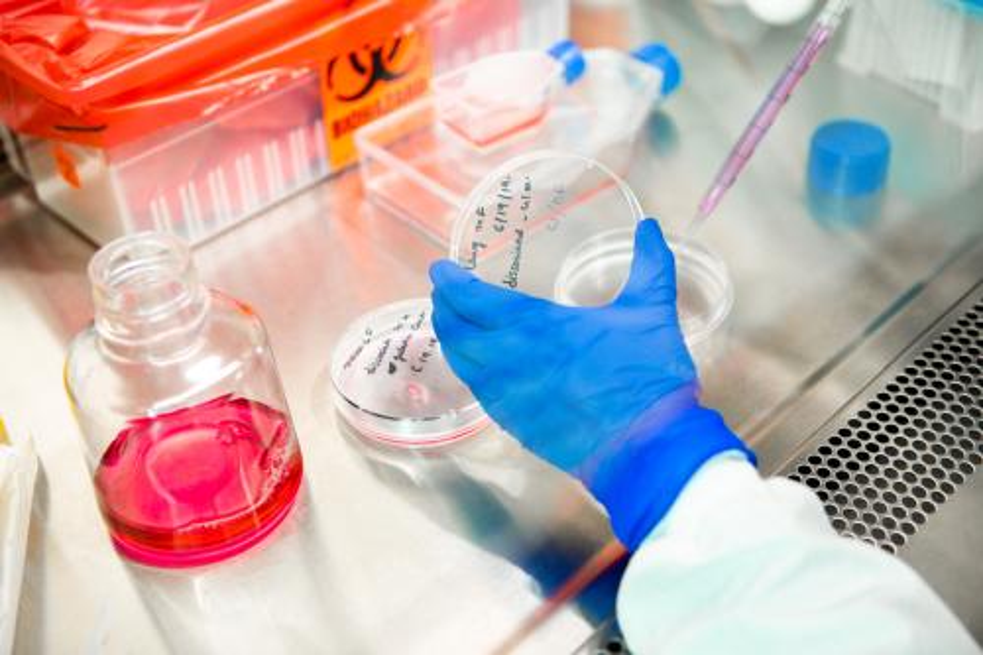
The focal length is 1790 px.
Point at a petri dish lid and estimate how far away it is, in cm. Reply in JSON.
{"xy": [537, 219], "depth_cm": 90.4}
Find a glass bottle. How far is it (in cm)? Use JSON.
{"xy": [179, 410], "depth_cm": 83.1}
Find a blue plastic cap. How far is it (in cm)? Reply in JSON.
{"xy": [848, 158], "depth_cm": 100.3}
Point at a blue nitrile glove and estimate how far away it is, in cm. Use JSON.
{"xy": [588, 380], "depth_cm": 77.1}
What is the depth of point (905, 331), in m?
0.927
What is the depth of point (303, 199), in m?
1.020
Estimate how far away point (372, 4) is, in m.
0.964
